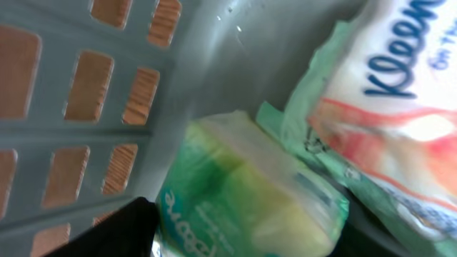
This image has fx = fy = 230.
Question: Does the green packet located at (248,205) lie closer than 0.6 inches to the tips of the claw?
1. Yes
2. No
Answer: 2. No

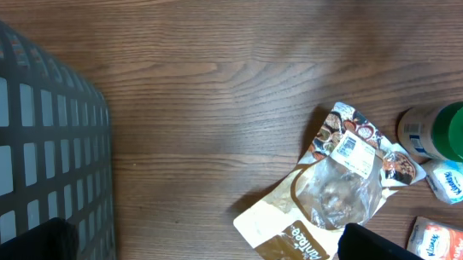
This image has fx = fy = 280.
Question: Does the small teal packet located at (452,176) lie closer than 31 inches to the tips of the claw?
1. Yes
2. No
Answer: 1. Yes

